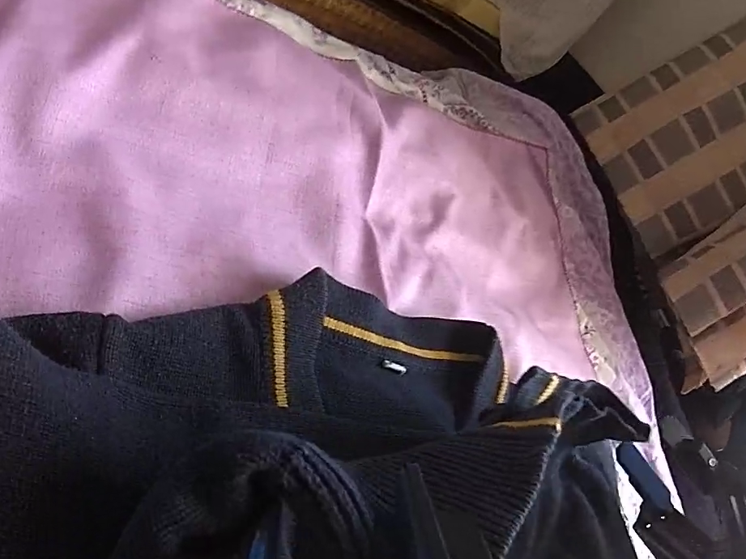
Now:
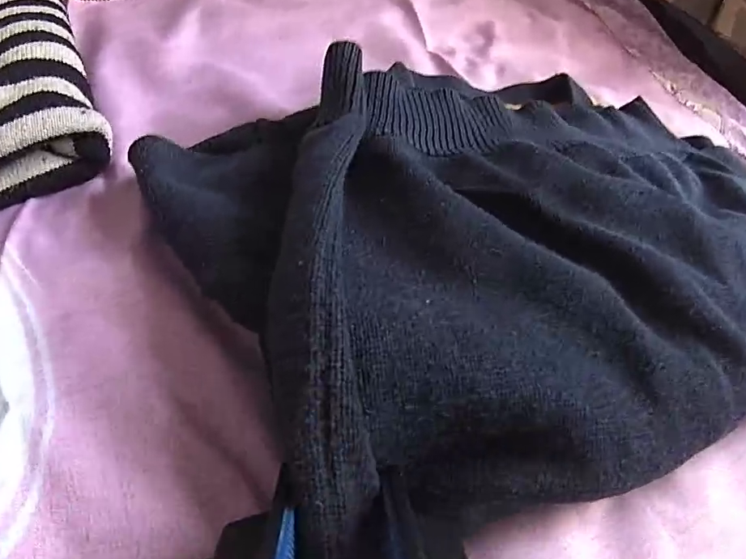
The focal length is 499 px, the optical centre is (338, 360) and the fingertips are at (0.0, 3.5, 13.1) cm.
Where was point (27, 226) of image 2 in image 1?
out of view
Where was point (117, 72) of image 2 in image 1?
out of view
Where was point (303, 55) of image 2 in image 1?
[221, 178]
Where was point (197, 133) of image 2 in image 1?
[33, 286]
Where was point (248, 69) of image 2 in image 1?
[145, 175]
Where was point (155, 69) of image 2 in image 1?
[35, 120]
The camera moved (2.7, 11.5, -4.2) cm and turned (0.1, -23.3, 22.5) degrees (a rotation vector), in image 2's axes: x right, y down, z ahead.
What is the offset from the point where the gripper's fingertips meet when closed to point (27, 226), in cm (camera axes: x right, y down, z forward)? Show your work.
Same point in image 1: out of view, so can't triangulate
Depth by eye ≈ 17.5 cm
Right of the camera ≈ -13.1 cm
Down from the camera ≈ -5.6 cm
Offset = (right, down, depth) - fingertips = (-13.1, -5.6, 17.5) - (0.0, 3.5, 13.1) = (-13.1, -9.1, 4.4) cm
Between the fingers? no
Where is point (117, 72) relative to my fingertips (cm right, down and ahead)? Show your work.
Same point in image 1: out of view, so can't triangulate
Depth by eye ≈ 23.8 cm
Right of the camera ≈ -13.0 cm
Down from the camera ≈ -17.1 cm
Offset = (right, down, depth) - fingertips = (-13.0, -17.1, 23.8) - (0.0, 3.5, 13.1) = (-13.0, -20.6, 10.7) cm
Between the fingers? no
